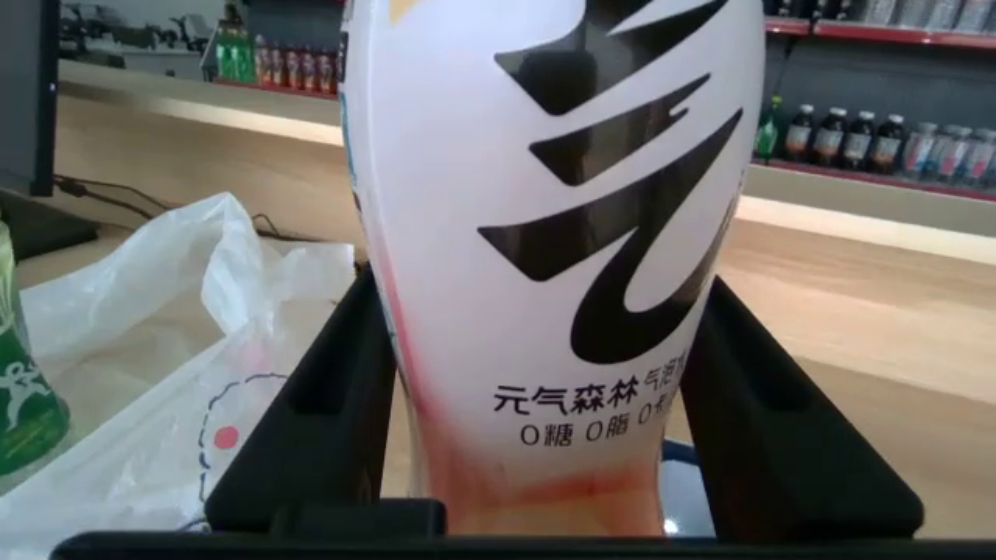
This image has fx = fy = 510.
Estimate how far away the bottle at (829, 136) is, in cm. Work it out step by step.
Real size ≈ 17.6 cm
Opposite edges: (822, 166), (837, 108)
Size in pixels = sqrt((837 - 822)^2 + (166 - 108)^2) = 60 px
Distance = focal length * real size / size in pixels = 510 * 17.6 / 60 = 149.6 cm
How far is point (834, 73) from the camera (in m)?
1.650
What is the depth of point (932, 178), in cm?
148.3
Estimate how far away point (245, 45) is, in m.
1.883
